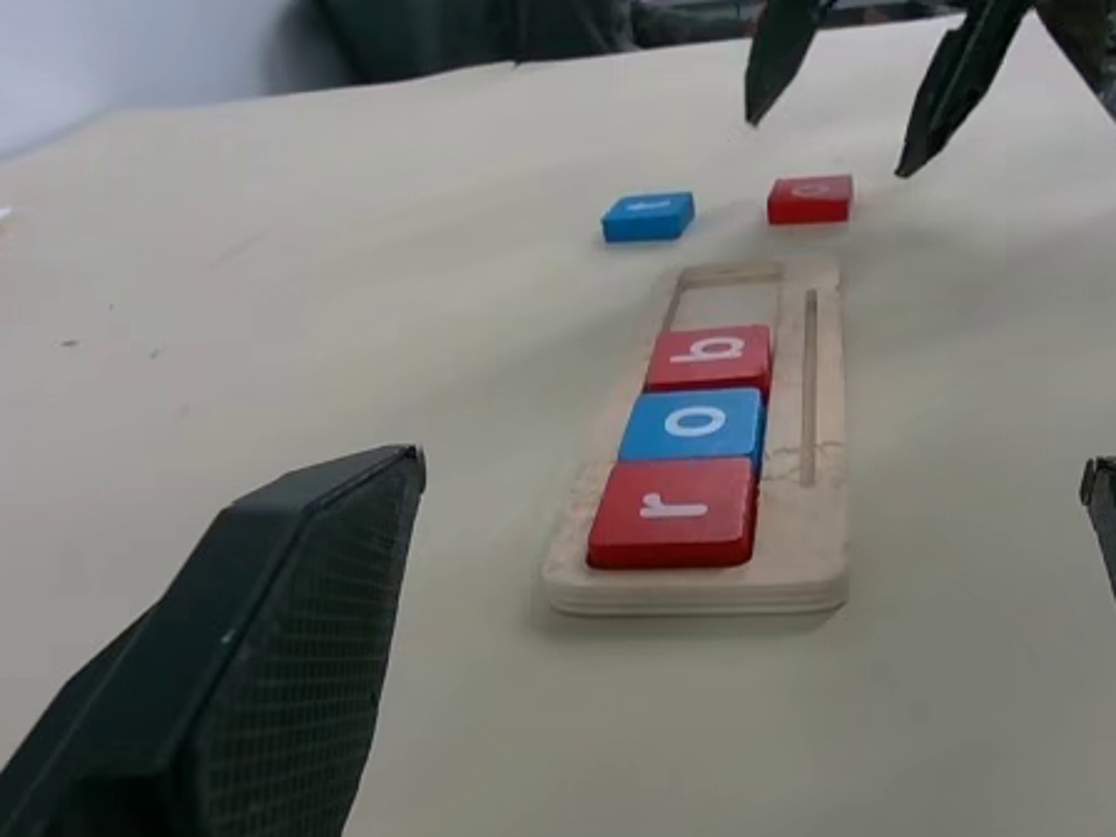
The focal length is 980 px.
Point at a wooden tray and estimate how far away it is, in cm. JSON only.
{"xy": [795, 571], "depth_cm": 18.4}
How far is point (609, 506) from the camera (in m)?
0.203
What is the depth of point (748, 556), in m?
0.190
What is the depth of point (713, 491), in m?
0.203
